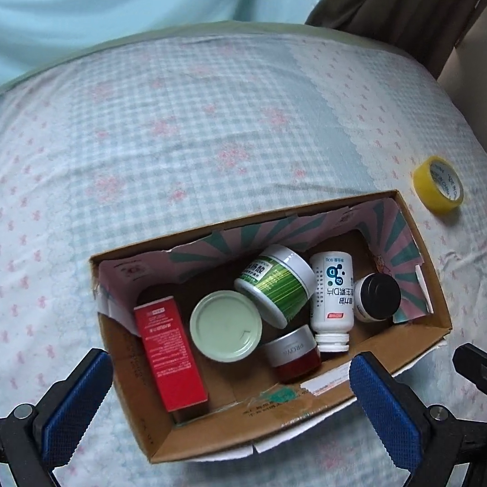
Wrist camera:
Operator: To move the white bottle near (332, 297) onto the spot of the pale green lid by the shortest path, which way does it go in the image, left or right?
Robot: Left
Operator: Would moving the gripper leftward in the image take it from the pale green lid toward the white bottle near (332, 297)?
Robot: No
